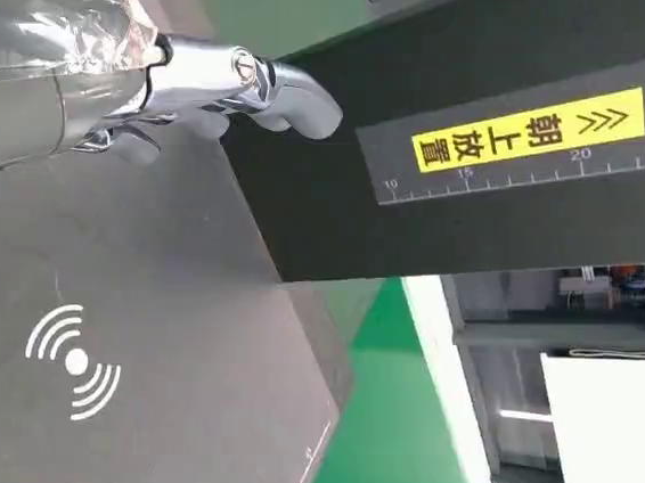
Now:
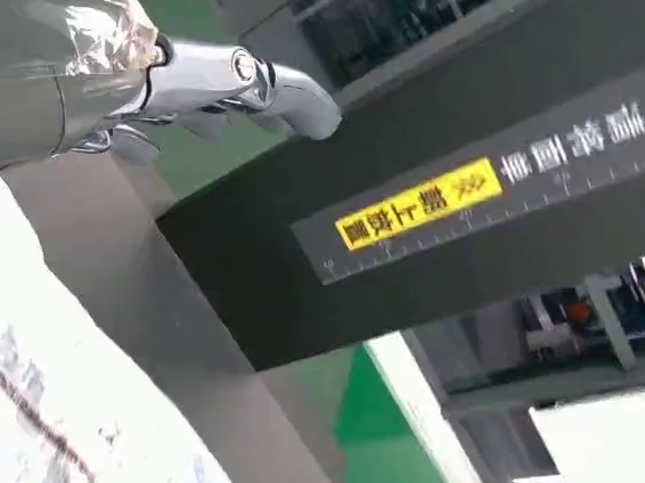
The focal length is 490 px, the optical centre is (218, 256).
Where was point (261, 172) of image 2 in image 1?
[337, 57]
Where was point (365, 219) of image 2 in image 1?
[450, 139]
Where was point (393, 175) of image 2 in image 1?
[502, 91]
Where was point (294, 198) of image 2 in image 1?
[370, 97]
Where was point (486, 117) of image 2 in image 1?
out of view
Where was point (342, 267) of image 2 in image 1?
[406, 189]
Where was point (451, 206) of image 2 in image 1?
[567, 142]
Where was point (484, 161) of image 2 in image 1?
[636, 93]
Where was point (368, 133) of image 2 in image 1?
[488, 28]
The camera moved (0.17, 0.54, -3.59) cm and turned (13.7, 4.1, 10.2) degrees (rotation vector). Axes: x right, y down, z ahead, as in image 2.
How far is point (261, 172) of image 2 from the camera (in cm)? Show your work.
Same point in image 1: (337, 57)
Lens distortion: small
Corrected for the turn = (337, 57) rotated by (-13.7, -4.1, -10.2) degrees = (270, 171)
Disparity in x = 270 − 261 = 9 px, too small to triangulate
Depth by eye ≈ 28.9 cm
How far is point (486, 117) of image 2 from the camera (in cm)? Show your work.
Same point in image 1: out of view, so can't triangulate
Depth by eye ≈ 23.2 cm
